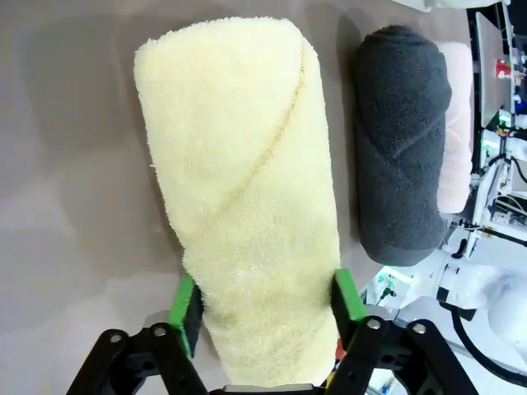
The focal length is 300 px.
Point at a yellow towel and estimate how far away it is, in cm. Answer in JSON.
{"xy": [229, 88], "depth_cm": 9.7}
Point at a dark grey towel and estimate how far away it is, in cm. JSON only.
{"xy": [403, 92], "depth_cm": 18.7}
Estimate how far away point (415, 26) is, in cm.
29.0
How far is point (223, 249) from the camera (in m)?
0.117
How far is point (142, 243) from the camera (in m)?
0.149
